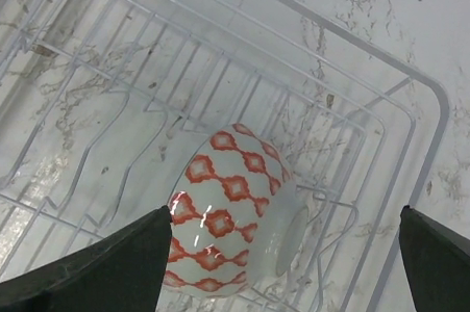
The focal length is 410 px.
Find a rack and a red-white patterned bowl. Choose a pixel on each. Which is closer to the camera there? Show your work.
Rack: pixel (110, 55), depth ≈ 32.8 cm
Red-white patterned bowl: pixel (239, 211), depth ≈ 21.8 cm
Depths: 21.8 < 32.8
Closer: red-white patterned bowl
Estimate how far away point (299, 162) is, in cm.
36.1
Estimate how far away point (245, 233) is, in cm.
22.1
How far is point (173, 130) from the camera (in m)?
0.335
